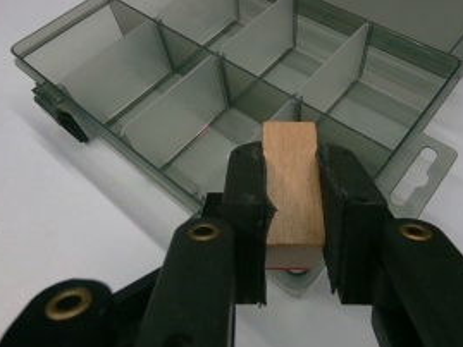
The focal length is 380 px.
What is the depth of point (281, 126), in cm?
9.2
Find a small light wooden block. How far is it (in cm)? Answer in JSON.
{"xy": [295, 244], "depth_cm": 7.9}
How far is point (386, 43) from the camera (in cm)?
19.3
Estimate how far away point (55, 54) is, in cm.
21.3
